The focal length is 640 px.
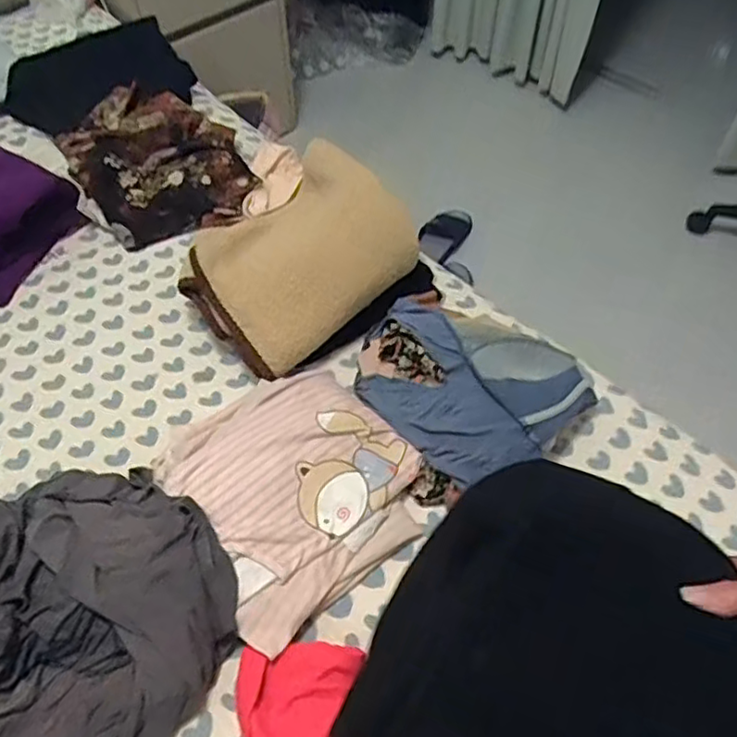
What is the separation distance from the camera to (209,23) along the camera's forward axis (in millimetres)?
1797

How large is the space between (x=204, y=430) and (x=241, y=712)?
32.1cm

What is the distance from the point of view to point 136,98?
1.226 meters

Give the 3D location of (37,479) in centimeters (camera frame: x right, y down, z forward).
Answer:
(-42.7, 14.3, 82.8)

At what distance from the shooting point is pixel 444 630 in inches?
18.02

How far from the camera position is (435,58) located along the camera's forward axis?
243.1 cm

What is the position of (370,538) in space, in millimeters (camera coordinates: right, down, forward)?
(3, 197, 744)

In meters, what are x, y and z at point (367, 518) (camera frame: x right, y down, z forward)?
(-0.002, 0.174, 0.750)

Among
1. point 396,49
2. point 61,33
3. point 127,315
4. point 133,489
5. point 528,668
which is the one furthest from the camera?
point 396,49

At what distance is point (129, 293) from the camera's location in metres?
1.022

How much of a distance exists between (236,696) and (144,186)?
0.833 m

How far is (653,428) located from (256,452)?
52.3cm

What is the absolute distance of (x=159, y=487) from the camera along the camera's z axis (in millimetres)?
753

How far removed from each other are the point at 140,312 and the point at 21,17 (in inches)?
41.15

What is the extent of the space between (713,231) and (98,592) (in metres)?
2.120

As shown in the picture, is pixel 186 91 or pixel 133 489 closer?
pixel 133 489

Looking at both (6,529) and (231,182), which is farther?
(231,182)

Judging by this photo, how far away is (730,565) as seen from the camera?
432mm

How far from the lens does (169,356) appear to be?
0.943 metres

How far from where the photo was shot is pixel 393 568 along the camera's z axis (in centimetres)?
73.9

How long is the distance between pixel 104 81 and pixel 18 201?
0.394 meters

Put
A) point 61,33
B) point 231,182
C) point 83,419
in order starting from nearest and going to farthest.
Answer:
point 83,419 < point 231,182 < point 61,33

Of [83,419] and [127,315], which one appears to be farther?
[127,315]
